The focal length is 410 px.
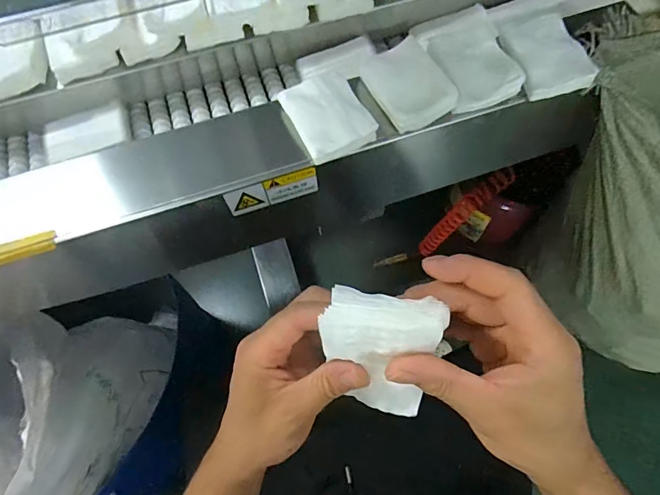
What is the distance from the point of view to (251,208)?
47.6 centimetres

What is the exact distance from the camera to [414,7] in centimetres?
62.7

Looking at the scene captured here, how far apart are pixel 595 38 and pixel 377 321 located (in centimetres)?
44.5

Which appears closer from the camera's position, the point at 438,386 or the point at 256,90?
the point at 438,386

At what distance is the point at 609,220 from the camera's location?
60.7 centimetres

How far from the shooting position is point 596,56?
466mm

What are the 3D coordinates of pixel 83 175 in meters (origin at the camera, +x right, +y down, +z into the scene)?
(-0.297, -0.087, 0.498)

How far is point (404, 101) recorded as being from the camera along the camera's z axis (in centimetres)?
44.7

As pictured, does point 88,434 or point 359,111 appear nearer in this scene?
point 359,111

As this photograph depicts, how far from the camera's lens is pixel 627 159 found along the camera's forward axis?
0.532m

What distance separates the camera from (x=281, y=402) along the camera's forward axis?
0.284 metres

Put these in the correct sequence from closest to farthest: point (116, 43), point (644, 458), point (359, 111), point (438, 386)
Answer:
1. point (438, 386)
2. point (359, 111)
3. point (116, 43)
4. point (644, 458)

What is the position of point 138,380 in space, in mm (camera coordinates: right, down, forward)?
(-375, 261, 808)

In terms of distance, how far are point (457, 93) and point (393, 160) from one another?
21.91 inches

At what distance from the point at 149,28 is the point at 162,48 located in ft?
0.087

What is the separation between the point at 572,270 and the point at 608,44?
17.47 inches

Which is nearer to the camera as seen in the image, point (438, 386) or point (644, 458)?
point (438, 386)

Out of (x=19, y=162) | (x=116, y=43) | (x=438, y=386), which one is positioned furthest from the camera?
(x=19, y=162)

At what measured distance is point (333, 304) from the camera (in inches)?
9.63

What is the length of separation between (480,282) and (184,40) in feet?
1.533

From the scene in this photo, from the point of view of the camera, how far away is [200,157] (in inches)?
21.59

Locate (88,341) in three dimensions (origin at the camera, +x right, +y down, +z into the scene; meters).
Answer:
(-0.522, 0.202, 0.892)

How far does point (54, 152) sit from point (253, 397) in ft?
1.417
